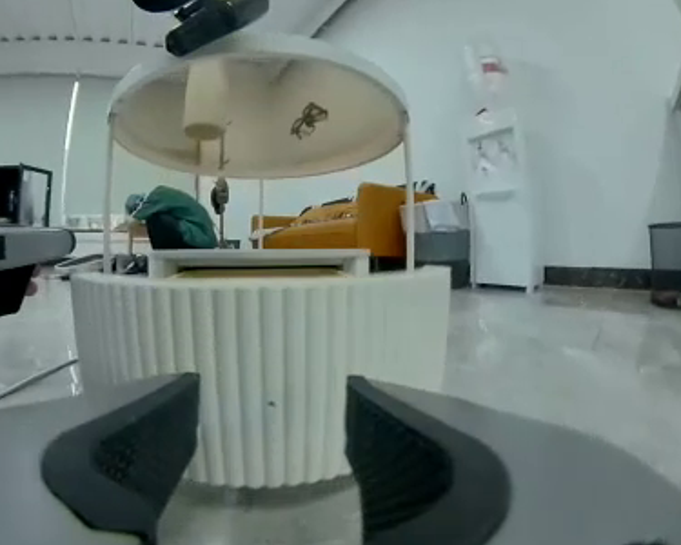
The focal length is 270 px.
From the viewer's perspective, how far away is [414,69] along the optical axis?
179.6 cm

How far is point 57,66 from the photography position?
1.711 metres

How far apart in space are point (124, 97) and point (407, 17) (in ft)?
8.089

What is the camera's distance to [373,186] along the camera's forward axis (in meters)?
1.469

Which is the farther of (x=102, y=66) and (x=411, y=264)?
(x=102, y=66)

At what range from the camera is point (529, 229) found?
1.162 metres

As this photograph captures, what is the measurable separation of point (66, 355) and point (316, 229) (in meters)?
1.562

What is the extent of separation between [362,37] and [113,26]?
118.42 inches

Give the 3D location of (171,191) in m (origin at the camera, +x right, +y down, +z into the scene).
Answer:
(-1.168, -0.563, 1.624)

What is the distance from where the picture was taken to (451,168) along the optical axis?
1.726 meters

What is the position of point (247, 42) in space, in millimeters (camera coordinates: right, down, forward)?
(-91, -258, 234)

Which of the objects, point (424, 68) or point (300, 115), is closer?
point (300, 115)

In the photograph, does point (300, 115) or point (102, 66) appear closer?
point (300, 115)

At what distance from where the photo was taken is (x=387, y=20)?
1861 mm

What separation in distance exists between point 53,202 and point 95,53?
2.111 m

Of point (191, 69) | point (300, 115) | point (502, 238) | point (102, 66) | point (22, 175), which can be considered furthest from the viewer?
point (102, 66)

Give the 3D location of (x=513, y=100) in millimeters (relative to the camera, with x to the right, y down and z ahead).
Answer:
(909, -814, 1174)

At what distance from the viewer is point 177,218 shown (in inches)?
62.74

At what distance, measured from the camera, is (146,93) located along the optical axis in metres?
0.278

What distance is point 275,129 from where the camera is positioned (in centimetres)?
52.8

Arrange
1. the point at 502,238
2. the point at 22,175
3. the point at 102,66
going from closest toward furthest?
the point at 502,238, the point at 22,175, the point at 102,66

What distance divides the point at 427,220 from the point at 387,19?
201.4 centimetres

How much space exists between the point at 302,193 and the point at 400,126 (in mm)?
2746
